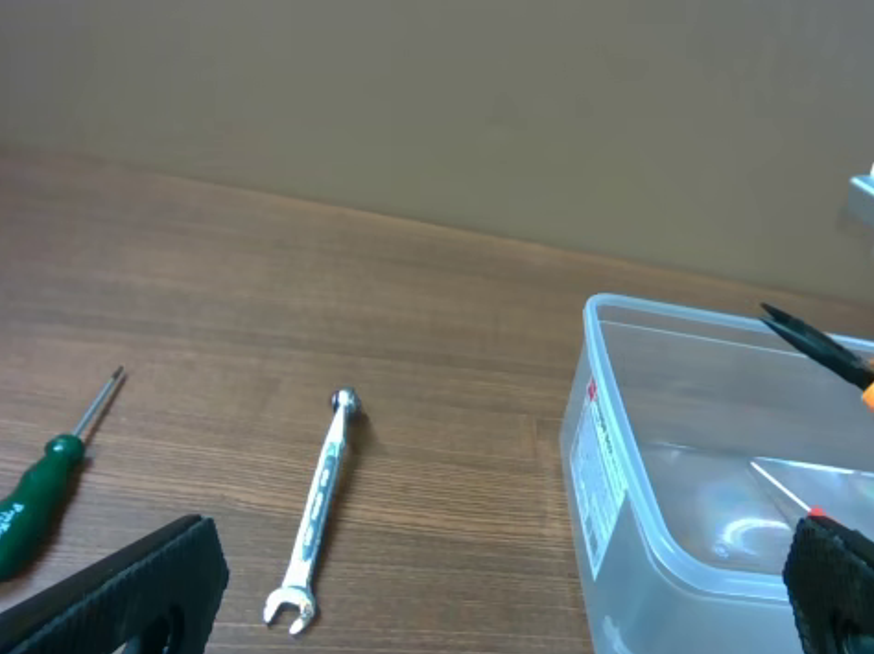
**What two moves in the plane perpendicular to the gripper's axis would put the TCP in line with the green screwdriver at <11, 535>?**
Left by 8 inches, down by 4 inches.

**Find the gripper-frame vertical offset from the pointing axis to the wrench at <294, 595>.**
Down by 5 inches.

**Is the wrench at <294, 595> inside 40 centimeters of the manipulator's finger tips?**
Yes.

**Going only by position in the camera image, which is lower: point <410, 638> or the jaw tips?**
Point <410, 638>.

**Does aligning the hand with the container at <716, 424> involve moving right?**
Yes.

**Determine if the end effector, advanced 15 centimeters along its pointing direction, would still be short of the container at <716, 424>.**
Yes.

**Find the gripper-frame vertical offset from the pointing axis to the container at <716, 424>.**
Down by 6 inches.

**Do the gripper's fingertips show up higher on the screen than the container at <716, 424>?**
No.

